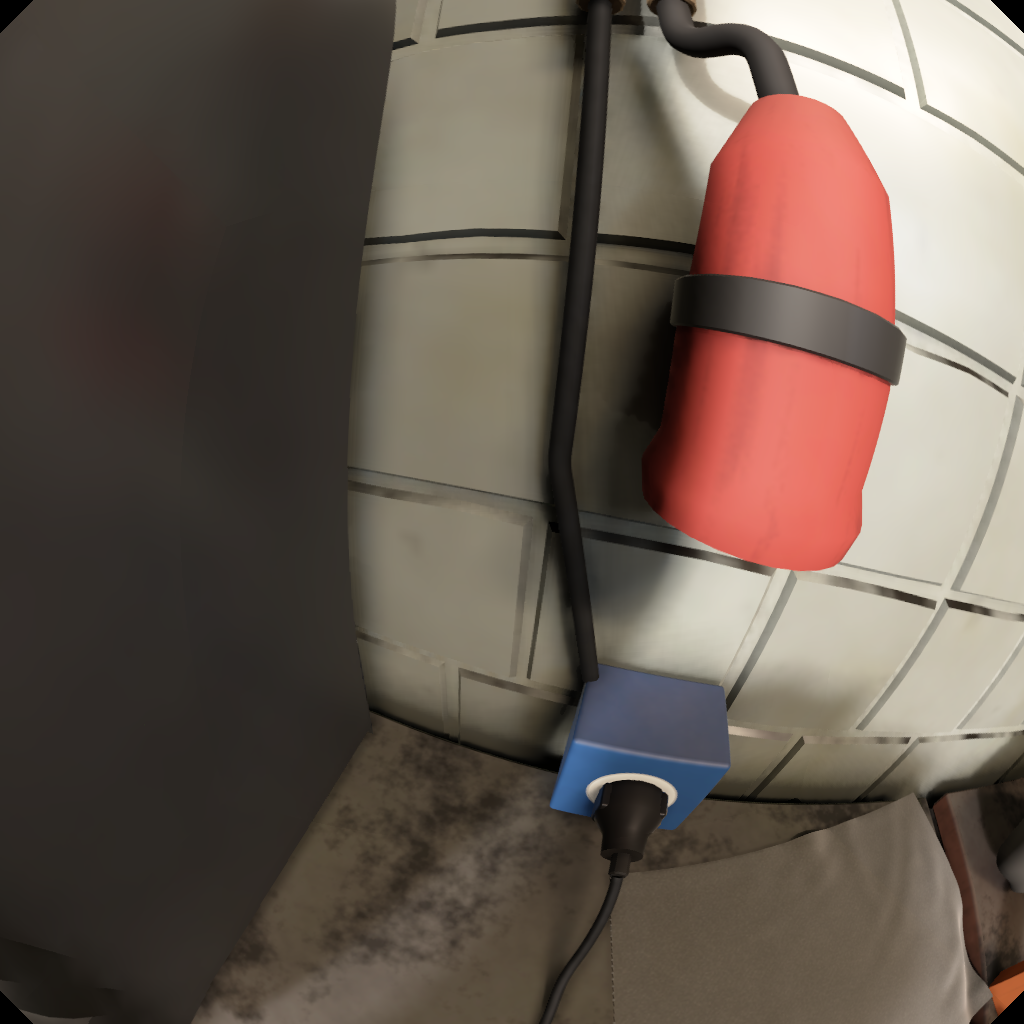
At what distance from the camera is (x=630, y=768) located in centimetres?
17.9

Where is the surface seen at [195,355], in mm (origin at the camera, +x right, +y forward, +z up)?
(-74, 75, 37)

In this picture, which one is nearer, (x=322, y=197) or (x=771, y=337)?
(x=771, y=337)

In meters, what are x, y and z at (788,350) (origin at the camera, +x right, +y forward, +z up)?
(0.061, 0.074, 0.035)

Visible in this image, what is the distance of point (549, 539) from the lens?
21.4 cm

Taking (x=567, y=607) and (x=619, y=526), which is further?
(x=567, y=607)

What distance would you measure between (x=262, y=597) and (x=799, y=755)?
348 mm

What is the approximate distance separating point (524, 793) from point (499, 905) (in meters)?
0.08

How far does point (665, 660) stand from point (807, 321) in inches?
7.93

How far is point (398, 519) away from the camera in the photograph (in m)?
0.23

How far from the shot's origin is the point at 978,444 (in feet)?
0.39

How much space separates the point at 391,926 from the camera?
0.15 metres

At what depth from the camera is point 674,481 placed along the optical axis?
10.4cm

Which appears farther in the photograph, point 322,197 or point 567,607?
point 567,607

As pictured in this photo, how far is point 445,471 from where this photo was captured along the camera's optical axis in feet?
0.70

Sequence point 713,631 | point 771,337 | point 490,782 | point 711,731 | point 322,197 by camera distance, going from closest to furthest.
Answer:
point 771,337, point 322,197, point 711,731, point 713,631, point 490,782

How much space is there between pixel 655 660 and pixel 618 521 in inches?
3.54

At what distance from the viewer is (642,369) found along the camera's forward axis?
6.51 inches

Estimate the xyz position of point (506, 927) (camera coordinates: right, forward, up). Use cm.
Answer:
(-0.3, 15.5, -23.3)

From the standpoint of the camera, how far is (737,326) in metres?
0.08

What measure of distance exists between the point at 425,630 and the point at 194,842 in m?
0.19

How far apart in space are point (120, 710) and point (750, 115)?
0.754 ft

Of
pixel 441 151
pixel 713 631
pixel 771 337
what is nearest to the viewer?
pixel 771 337
